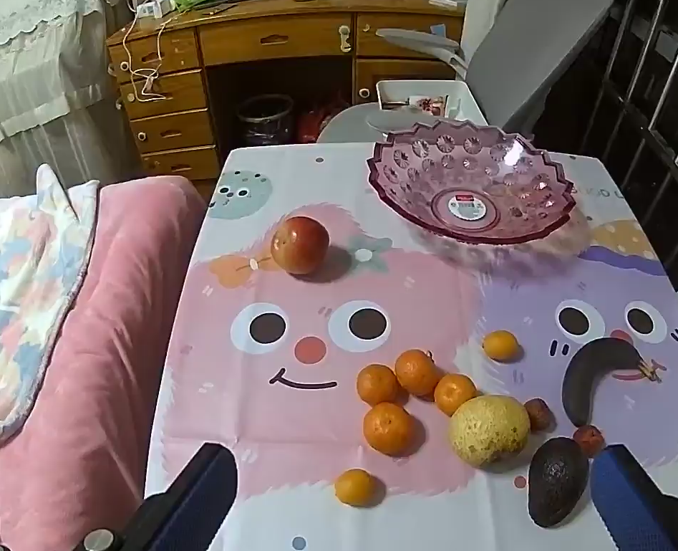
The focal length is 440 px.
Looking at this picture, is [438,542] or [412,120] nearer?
[438,542]

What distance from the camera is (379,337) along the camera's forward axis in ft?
1.569

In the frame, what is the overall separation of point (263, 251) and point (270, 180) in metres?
0.155

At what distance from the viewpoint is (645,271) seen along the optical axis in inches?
20.63

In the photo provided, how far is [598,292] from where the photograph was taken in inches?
19.83

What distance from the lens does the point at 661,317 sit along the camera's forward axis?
0.470 m

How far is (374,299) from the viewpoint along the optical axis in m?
0.514

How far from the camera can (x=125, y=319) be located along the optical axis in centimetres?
71.2

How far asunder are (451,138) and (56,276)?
770 millimetres

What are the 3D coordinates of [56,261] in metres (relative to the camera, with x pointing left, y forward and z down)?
(0.590, 0.783, -0.046)

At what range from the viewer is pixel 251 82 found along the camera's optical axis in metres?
1.769

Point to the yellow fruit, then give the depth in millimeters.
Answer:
(489,429), 336 millimeters

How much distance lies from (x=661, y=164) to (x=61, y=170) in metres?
1.891

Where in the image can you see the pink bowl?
(472,184)

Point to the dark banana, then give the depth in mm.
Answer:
(597, 375), 425 mm

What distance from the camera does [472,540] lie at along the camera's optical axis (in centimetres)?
32.9

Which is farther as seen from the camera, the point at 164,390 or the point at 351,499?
the point at 164,390

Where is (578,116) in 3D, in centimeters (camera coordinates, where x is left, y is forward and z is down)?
(-61.7, 100.7, -44.8)

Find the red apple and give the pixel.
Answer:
(300, 244)

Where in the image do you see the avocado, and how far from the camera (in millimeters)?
(557, 489), 313 millimeters

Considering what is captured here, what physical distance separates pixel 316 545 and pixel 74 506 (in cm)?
41.5

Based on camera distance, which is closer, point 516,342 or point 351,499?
point 351,499
